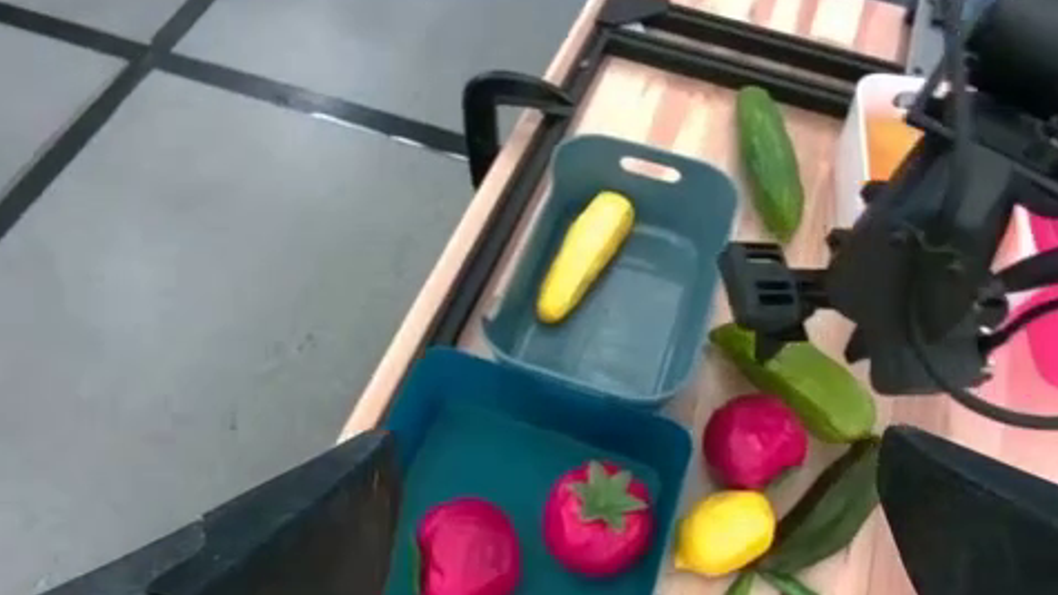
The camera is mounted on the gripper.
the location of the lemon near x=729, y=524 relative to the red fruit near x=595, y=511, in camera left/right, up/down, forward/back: 3.3 inches to the right, 0.5 inches down and 0.8 inches forward
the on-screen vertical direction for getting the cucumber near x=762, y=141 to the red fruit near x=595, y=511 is down
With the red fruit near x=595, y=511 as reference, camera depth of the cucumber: farther.
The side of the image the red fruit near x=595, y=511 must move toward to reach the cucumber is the right.
